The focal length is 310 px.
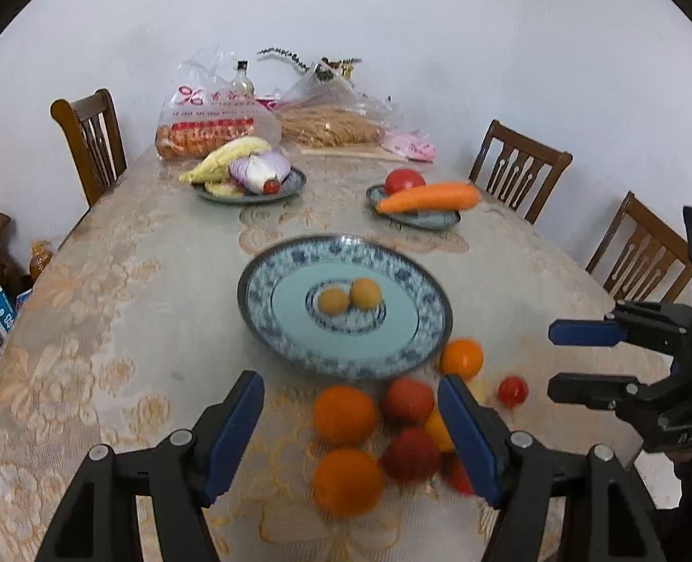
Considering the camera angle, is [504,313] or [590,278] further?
[590,278]

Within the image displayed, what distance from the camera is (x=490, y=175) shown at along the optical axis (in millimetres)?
1222

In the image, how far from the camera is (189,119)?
19.63 inches

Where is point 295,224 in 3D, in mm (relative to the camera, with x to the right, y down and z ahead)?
(-62, -69, 365)

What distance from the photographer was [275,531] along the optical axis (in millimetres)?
113

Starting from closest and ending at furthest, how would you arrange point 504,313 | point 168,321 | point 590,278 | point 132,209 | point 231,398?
point 231,398
point 168,321
point 504,313
point 132,209
point 590,278

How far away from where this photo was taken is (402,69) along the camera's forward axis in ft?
3.627

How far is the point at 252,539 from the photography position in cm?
10.7

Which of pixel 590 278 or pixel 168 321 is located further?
pixel 590 278

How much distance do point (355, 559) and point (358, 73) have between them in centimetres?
139.8

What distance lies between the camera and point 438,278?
0.322m

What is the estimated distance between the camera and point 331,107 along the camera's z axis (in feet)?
2.322

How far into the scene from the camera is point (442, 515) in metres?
0.129

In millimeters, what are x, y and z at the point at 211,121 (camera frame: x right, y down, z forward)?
(-267, -321, 510)

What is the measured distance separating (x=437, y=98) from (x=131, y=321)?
1503 mm

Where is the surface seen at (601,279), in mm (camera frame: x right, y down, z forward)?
(982, -22, 876)

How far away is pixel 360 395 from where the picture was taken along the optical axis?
16.2 cm

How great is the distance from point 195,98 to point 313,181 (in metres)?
0.348

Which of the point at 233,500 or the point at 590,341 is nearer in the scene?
the point at 233,500

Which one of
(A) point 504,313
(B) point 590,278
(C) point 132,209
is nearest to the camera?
(A) point 504,313

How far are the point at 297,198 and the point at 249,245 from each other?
0.146 meters

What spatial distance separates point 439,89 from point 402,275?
53.18 inches

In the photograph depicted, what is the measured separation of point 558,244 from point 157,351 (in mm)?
1415
